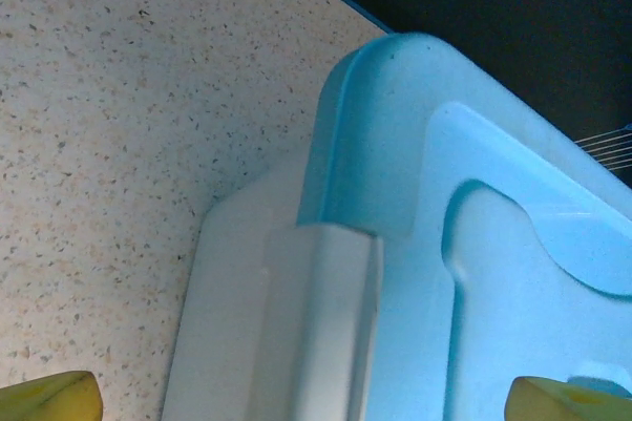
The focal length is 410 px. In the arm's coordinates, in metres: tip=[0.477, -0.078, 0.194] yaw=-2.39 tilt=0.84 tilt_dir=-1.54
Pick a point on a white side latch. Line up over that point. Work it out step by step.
White side latch: pixel (307, 342)
Spot straight below the gripper: (291, 394)
Error right in the image ≈ 0.005 m
Error up in the image ≈ 0.012 m
Image right, in the arm's axes = (cos(yaw), sin(yaw)) = (cos(-2.39), sin(-2.39)) = (-0.731, -0.683)
Image up, in the arm's axes = (-sin(yaw), cos(yaw)) = (0.683, -0.731)
Move = error right × image right + error up × image up = 0.005 × (-0.731, -0.683) + 0.012 × (0.683, -0.731) = (0.005, -0.012) m
Target = tip + move = (0.477, -0.078) + (0.005, -0.012) = (0.482, -0.090) m
Length of the move = √(0.005² + (-0.012)²) = 0.013 m
Lined up before the move (within 0.02 m)? 0.013 < 0.02, so yes
